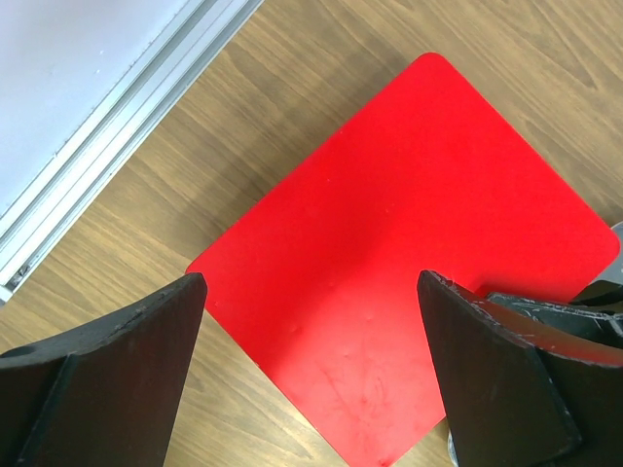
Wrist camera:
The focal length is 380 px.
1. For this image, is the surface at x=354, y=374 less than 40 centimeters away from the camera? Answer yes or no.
Yes
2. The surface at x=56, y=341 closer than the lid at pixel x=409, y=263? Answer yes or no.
Yes
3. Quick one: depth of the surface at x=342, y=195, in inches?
10.5 inches
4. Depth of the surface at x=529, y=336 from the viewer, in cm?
8.3 centimeters
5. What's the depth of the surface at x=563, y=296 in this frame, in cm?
25.3 centimeters
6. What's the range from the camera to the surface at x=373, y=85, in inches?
13.4 inches
